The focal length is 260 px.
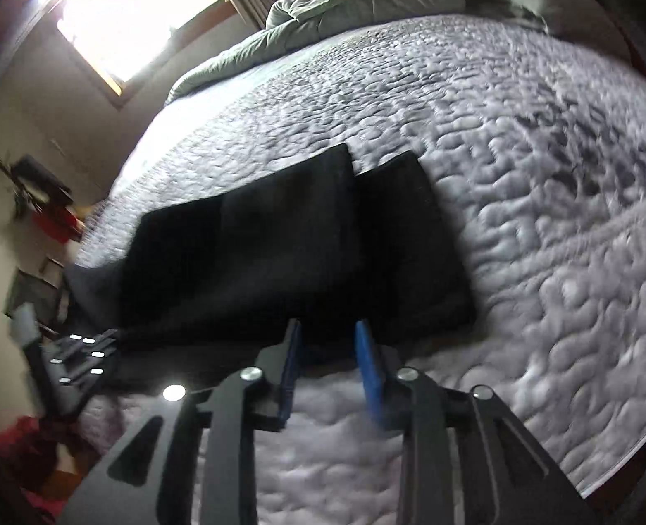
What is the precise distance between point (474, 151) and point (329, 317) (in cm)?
14.8

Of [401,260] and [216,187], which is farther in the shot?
[216,187]

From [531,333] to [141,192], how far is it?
711mm

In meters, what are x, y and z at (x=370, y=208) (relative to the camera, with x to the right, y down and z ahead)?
(0.029, -0.033, 0.154)

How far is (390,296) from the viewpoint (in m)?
0.13

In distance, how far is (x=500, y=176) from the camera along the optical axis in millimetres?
129

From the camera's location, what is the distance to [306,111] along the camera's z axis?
0.27 meters

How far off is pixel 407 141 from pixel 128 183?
951 mm

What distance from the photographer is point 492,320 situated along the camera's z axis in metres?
0.11

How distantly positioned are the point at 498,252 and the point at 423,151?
0.09 metres

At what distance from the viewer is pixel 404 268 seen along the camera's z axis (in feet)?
0.42

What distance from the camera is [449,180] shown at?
0.479ft

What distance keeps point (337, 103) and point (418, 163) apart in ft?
0.55

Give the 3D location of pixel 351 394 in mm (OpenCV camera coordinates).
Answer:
(15, 71, 123)

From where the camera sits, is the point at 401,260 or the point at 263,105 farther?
the point at 263,105

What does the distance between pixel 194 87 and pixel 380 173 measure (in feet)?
4.74

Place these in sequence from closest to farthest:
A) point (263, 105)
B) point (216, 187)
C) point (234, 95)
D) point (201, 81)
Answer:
point (216, 187) → point (263, 105) → point (234, 95) → point (201, 81)

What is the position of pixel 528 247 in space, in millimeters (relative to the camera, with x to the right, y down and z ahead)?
(118, -9, 110)

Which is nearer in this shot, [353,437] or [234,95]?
[353,437]

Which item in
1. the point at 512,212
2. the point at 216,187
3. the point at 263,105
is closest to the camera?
the point at 512,212

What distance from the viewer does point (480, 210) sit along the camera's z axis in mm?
132

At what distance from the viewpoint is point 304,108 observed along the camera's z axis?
0.28m

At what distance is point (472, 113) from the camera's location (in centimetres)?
15.6
